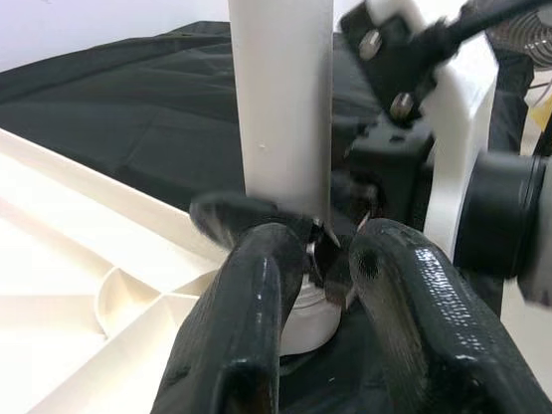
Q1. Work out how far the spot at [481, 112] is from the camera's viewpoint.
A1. Approximately 12.6 centimetres.

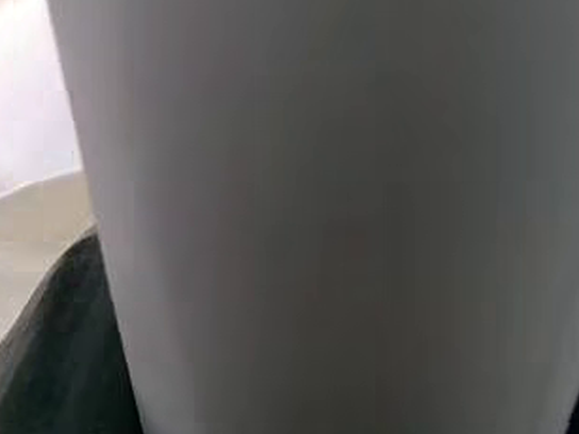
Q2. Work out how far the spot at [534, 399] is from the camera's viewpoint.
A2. Approximately 5.8 centimetres.

